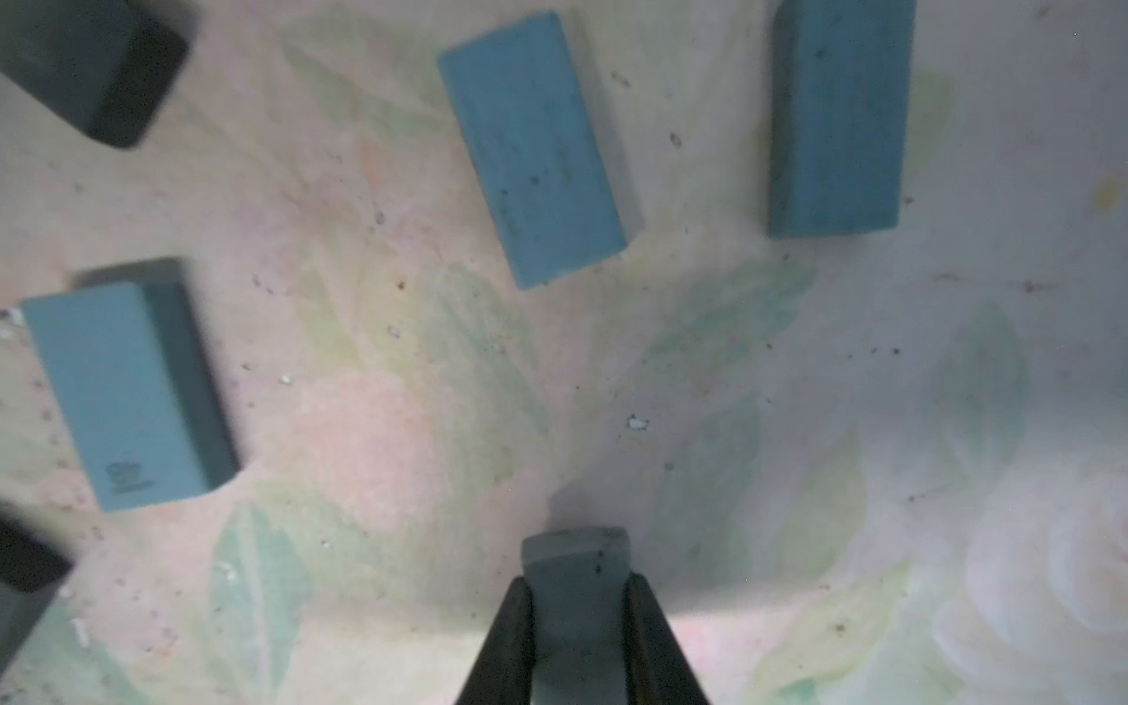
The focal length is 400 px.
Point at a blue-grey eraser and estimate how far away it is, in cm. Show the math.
Pixel: (507, 74)
Edges: (476, 170), (592, 130)
Size in the image = sqrt((592 - 476)^2 + (170 - 130)^2) = 123 px
Physical size ≈ 2.4 cm
Distance = focal length * physical size / size in the image = 400 * 2.4 / 123 = 7.8 cm
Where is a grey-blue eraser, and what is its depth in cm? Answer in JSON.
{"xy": [840, 42], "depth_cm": 7.9}
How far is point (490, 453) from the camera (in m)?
0.099
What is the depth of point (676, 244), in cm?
9.3
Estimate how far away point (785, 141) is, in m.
0.085
